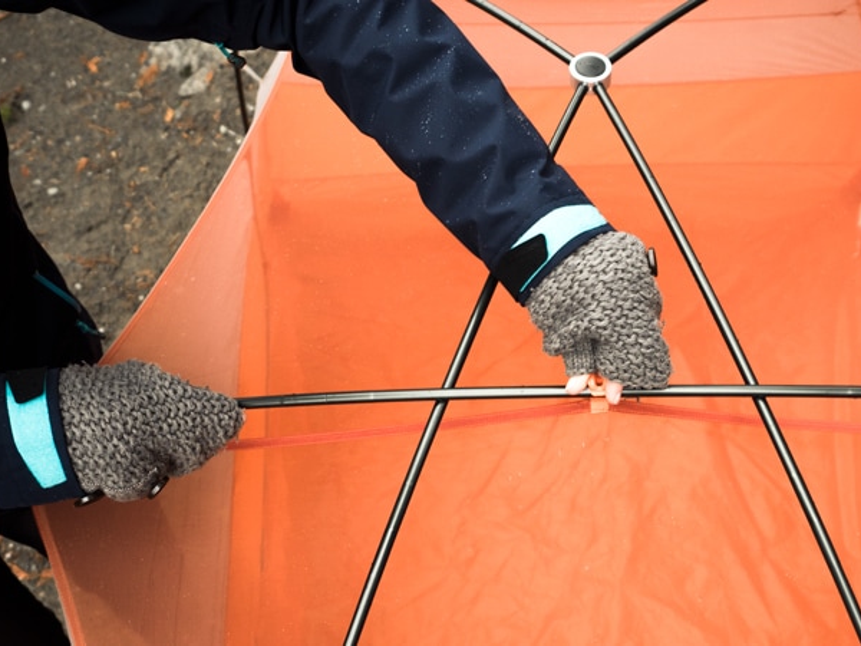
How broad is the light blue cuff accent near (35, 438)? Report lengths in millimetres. 29mm.
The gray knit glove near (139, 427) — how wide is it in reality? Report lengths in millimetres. 100mm.
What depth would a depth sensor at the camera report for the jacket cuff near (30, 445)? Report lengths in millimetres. 1089mm.
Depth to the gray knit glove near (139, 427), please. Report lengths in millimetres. 1107mm.
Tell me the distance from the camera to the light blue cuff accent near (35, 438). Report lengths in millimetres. 1090mm.
